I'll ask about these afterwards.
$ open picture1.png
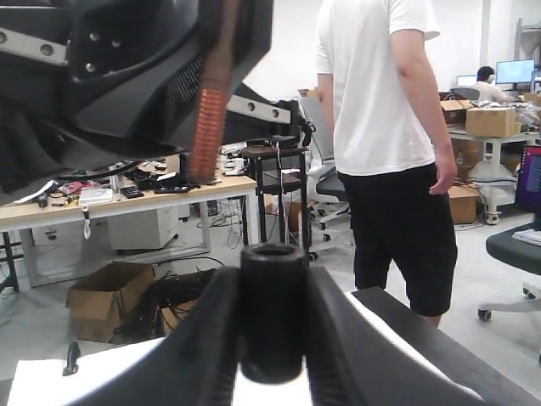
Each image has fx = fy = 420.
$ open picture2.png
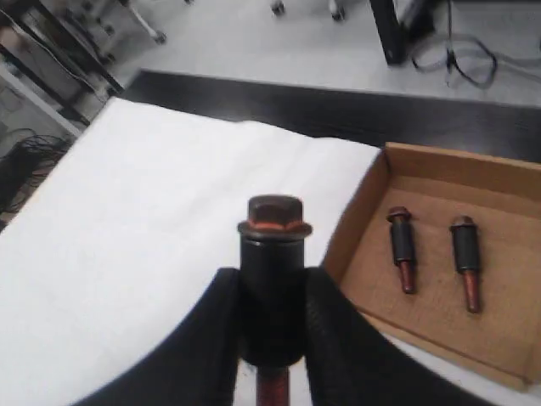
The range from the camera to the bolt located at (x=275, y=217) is 0.11 m.
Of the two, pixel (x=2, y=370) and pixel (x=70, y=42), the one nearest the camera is pixel (x=2, y=370).
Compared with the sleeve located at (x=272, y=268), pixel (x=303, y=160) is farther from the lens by 0.30 m.
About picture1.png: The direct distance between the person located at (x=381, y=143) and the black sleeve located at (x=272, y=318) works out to 1.17 m.
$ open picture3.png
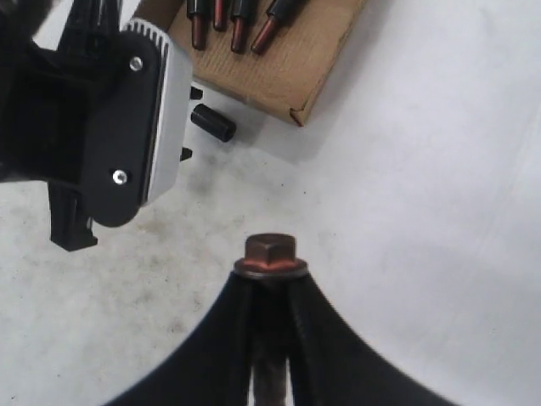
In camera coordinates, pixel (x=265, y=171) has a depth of 0.32 m.
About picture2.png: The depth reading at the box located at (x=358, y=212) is 0.35 m.
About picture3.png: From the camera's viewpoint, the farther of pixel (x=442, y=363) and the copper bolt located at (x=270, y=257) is pixel (x=442, y=363).
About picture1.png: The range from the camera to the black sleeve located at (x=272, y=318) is 0.11 m.
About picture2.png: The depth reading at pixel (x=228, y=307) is 0.09 m.
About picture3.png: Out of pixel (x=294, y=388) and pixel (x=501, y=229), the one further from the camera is pixel (x=501, y=229).
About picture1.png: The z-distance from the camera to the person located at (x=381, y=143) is 1.21 m.
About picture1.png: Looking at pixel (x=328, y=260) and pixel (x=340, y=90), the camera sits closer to pixel (x=340, y=90).
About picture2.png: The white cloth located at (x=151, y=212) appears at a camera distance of 0.46 m.
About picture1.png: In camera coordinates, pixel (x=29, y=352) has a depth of 1.95 m.
